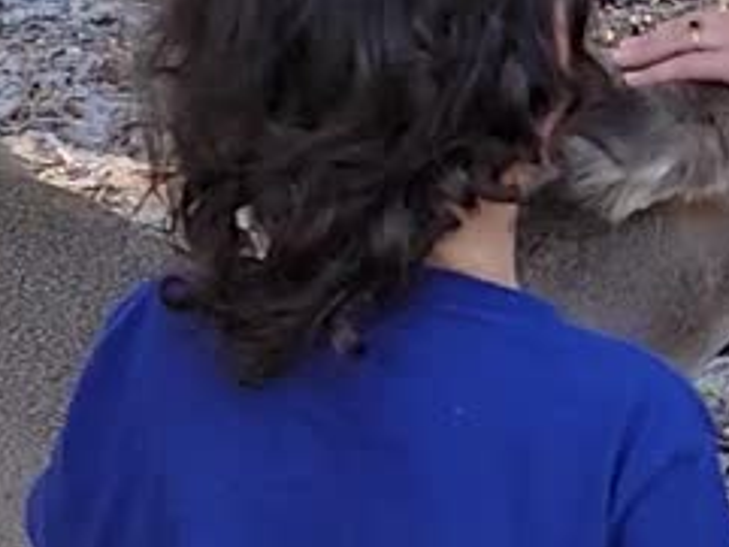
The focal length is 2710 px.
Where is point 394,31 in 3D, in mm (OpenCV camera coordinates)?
(20, -159, 1780)

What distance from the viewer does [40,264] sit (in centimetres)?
348

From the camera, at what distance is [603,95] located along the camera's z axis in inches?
84.8

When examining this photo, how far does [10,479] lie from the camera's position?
3.29 metres

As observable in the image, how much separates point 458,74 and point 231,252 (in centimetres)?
22

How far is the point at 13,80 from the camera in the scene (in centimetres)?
629

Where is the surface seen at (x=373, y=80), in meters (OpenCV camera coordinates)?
(0.01, -0.13, 1.78)

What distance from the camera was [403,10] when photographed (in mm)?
1781

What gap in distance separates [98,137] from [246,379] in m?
4.14

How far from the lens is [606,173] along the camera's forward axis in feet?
9.17

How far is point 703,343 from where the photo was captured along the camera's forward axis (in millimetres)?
3416

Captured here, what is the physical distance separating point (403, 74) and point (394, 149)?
0.05 m

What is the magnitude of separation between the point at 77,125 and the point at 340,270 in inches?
168

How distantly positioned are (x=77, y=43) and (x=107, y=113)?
1.69 feet

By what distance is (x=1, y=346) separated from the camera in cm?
339

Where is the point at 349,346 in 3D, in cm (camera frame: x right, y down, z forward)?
(-1, 5, 182)

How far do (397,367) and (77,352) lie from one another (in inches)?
62.9

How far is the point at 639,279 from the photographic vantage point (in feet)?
10.7
